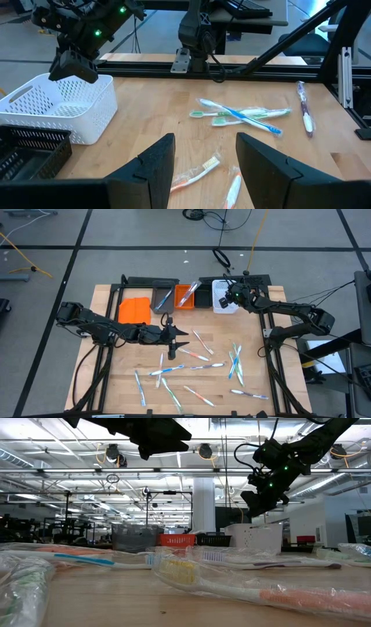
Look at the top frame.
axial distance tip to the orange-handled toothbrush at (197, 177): 15.6cm
